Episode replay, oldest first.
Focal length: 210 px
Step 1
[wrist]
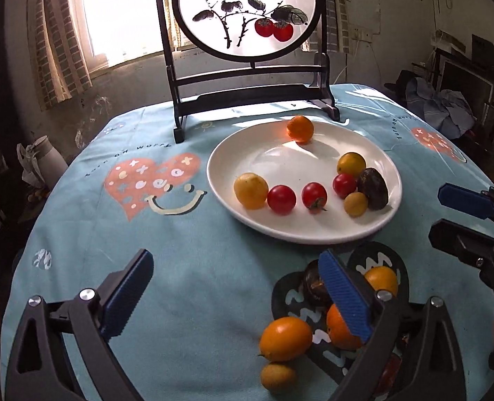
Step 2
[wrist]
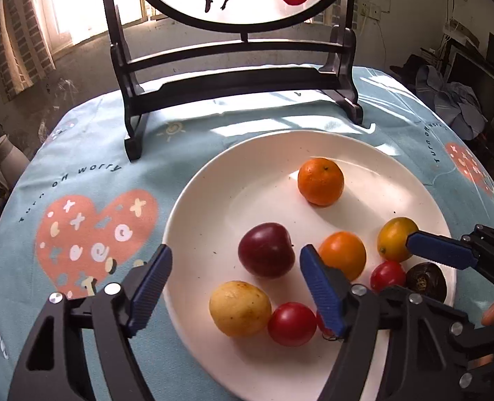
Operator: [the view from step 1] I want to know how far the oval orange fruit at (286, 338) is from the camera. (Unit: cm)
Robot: 12.3 cm
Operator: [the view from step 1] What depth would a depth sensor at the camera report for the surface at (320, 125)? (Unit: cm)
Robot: 34.2 cm
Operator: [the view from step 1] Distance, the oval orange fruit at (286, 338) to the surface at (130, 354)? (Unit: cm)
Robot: 13.1 cm
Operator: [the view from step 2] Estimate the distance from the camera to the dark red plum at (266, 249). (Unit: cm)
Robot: 13.1 cm
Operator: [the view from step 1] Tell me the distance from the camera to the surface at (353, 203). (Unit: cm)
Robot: 21.1 cm
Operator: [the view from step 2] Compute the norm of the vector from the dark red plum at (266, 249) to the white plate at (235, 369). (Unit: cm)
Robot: 7.9 cm
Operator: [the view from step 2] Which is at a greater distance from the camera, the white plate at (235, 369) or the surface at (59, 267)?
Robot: the surface at (59, 267)
